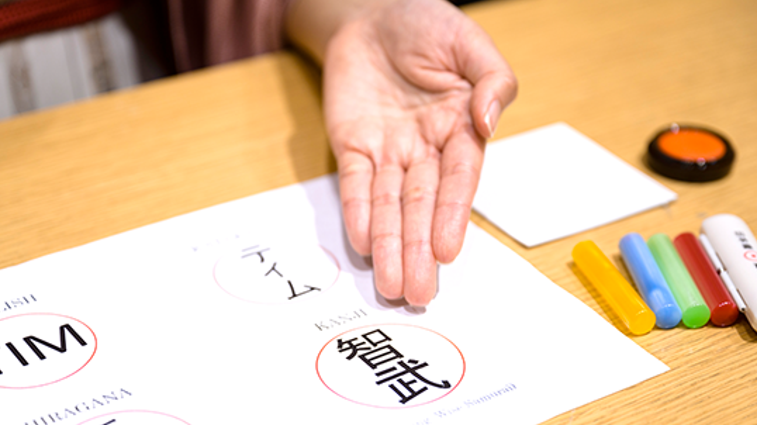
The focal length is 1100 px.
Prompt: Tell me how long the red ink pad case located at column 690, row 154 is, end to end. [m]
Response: 0.046 m

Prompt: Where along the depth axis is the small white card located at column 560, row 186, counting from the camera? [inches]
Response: 22.6 in

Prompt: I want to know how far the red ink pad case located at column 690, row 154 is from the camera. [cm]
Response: 58.4 cm

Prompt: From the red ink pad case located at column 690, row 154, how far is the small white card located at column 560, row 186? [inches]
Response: 2.9 in

